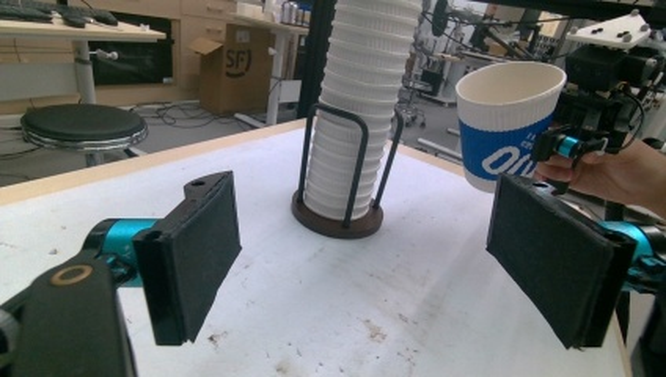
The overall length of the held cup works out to 0.1m.
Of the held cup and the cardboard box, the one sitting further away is the cardboard box.
